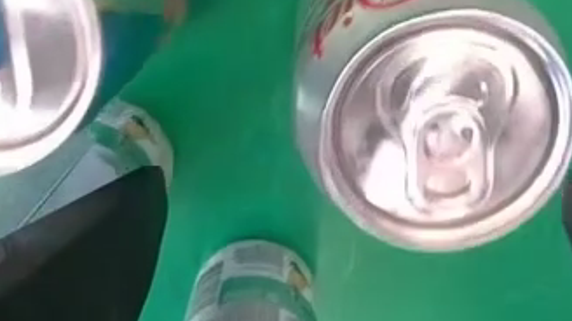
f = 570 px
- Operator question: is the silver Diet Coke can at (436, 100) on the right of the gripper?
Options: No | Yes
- Yes
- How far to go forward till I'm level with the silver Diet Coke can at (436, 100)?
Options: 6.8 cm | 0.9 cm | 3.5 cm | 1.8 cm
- 3.5 cm
